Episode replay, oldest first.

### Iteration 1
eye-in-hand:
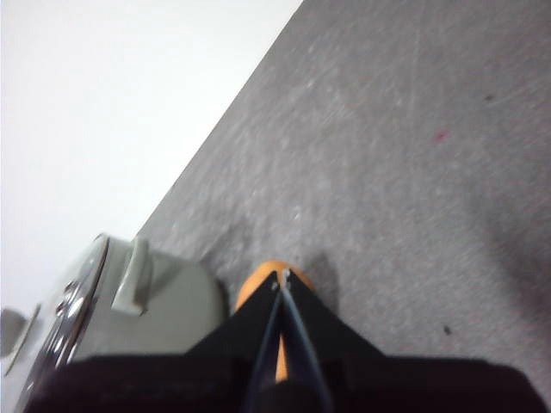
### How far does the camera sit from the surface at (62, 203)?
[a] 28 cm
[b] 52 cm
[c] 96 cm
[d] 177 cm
c

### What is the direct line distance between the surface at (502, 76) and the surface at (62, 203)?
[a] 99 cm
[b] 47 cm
a


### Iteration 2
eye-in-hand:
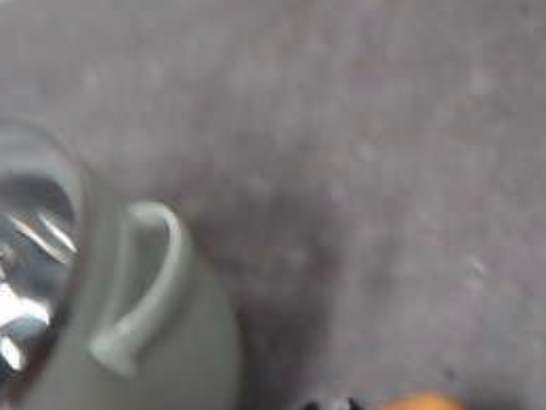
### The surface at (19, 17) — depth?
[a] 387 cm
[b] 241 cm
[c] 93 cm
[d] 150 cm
c

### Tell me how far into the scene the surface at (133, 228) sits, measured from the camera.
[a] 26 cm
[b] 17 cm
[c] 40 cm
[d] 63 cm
c

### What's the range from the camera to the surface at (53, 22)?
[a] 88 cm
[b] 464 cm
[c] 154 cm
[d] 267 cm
a

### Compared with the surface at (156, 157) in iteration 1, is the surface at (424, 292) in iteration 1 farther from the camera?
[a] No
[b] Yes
a

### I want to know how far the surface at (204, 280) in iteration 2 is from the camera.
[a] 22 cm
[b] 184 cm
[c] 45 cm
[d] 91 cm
c


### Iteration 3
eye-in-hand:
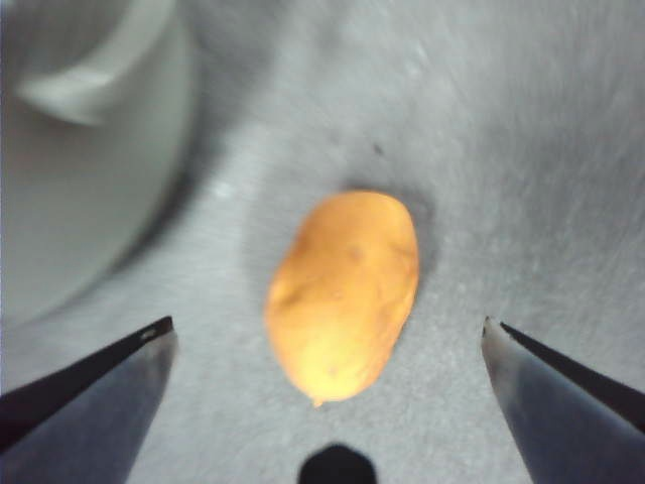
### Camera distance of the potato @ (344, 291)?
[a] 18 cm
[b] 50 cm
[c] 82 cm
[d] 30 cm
a

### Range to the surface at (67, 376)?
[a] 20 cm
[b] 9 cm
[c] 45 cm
b

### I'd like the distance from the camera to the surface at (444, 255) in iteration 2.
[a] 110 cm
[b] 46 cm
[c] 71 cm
b


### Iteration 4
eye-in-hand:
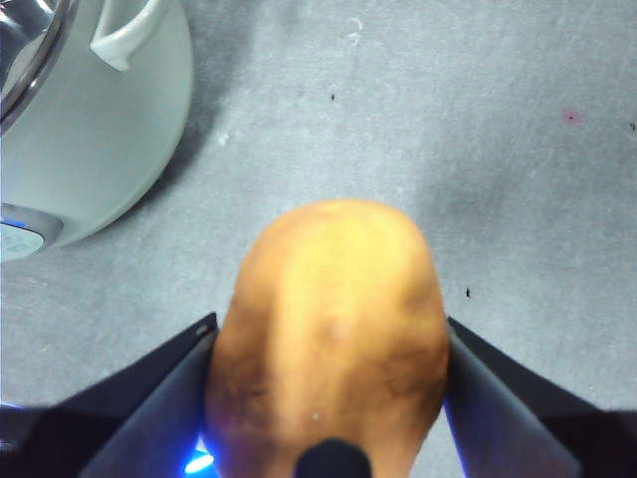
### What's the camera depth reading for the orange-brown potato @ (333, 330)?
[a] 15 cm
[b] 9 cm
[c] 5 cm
b


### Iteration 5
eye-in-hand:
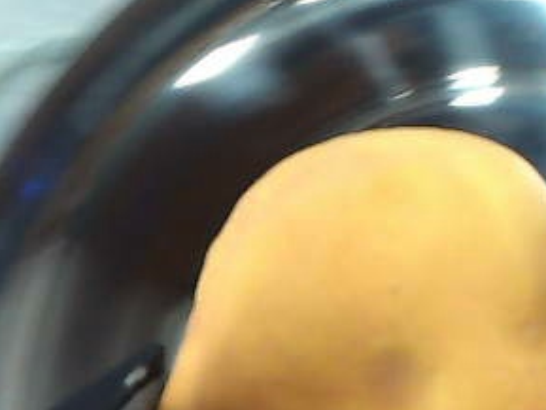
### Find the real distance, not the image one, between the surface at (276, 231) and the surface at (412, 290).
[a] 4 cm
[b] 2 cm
b


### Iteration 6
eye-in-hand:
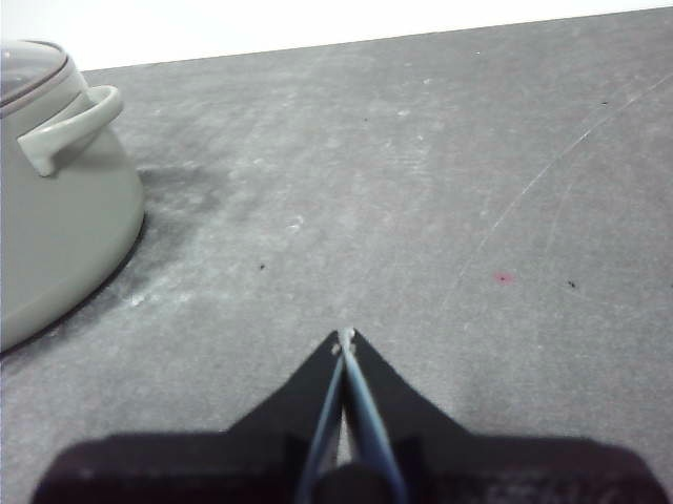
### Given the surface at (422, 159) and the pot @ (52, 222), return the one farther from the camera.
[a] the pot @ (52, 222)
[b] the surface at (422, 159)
b

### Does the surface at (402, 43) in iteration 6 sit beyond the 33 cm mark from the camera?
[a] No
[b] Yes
b

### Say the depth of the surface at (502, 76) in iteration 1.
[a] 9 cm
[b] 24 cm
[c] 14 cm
b

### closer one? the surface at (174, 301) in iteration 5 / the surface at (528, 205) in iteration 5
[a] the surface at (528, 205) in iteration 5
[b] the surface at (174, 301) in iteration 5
a

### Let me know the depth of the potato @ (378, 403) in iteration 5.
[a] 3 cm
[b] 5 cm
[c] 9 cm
c

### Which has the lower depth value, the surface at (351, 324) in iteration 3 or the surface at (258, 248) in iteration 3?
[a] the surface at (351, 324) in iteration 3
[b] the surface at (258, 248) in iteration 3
a

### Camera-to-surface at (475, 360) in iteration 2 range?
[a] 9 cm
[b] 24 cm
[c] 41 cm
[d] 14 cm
c

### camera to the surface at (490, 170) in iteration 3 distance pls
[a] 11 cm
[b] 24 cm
b

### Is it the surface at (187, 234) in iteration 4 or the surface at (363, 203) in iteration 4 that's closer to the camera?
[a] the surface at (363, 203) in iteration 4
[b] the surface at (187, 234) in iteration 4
a

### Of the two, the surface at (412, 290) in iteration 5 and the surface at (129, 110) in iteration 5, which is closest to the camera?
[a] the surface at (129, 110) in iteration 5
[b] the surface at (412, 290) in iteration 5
b

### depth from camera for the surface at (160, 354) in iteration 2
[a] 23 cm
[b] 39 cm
b

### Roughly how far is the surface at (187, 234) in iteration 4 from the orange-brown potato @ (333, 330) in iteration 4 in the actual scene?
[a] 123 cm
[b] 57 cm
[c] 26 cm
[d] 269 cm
c

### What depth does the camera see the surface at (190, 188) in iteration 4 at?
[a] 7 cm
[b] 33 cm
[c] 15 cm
b

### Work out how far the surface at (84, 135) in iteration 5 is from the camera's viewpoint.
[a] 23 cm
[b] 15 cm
a

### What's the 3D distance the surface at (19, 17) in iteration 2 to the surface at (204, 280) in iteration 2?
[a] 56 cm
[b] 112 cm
a

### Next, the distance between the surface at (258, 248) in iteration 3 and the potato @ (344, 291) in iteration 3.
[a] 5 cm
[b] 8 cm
b

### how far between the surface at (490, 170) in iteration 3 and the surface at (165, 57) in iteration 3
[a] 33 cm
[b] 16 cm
b

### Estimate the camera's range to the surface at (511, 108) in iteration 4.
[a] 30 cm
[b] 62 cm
a

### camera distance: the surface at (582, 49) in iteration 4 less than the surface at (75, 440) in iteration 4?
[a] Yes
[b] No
b

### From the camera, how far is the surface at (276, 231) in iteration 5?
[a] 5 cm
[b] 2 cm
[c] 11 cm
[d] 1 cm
c

